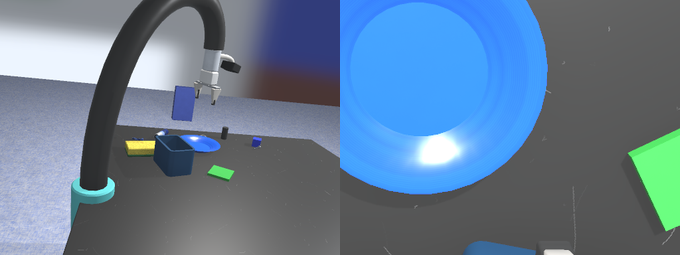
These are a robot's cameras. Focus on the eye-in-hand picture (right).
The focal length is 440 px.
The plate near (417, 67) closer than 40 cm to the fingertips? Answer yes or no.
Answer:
yes
